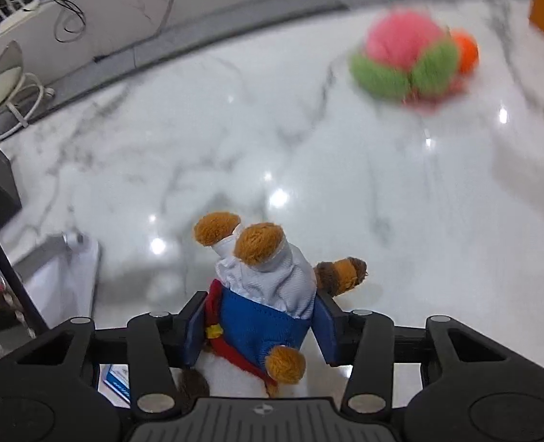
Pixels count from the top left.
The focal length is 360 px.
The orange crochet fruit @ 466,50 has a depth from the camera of 11in.
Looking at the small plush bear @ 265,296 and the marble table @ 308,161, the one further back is the marble table.
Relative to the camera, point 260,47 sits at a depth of 14in.
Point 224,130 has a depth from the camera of 12in.
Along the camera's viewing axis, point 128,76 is 42in out.
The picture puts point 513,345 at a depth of 7in.
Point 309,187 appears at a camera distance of 10in.
